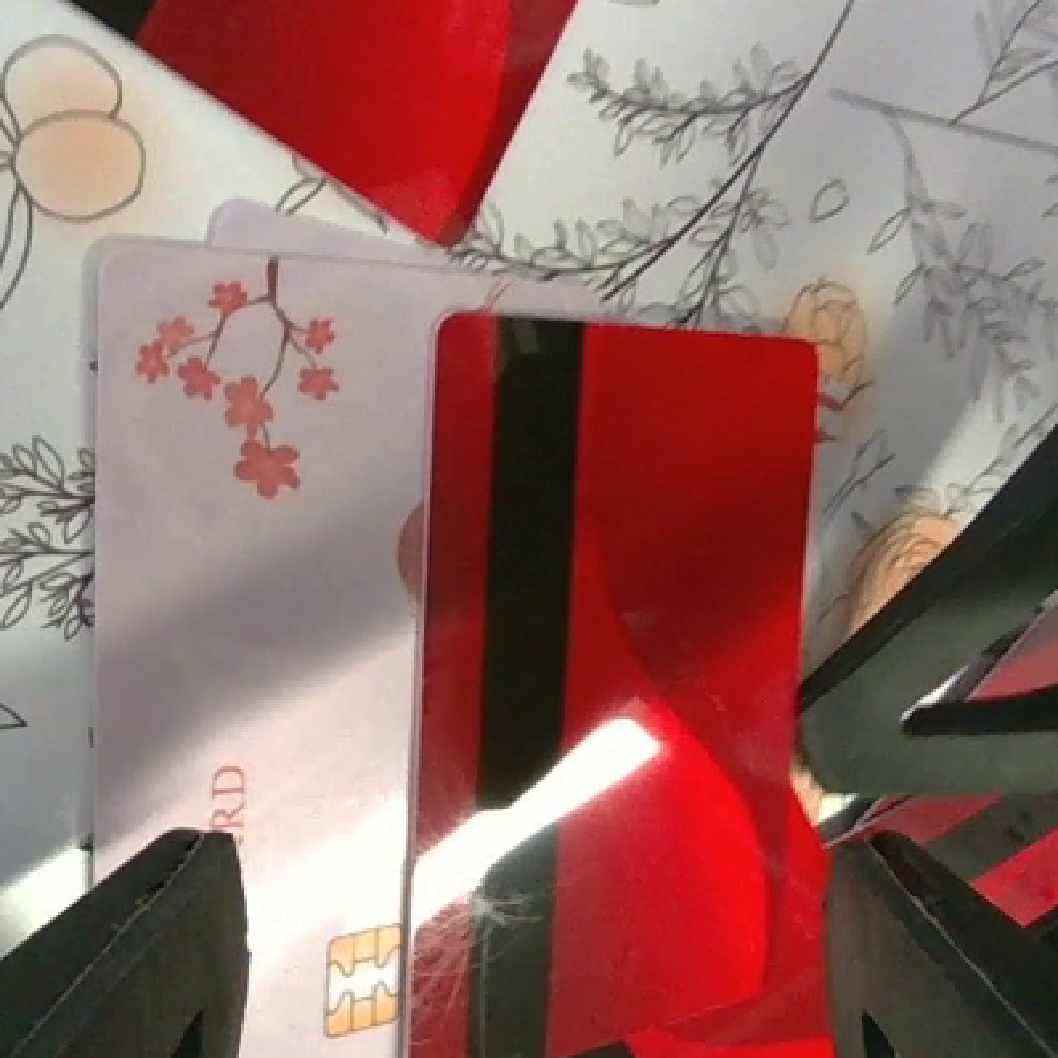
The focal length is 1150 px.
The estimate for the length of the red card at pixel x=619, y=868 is 3.4 inches.
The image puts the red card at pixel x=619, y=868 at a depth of 5.4 inches.
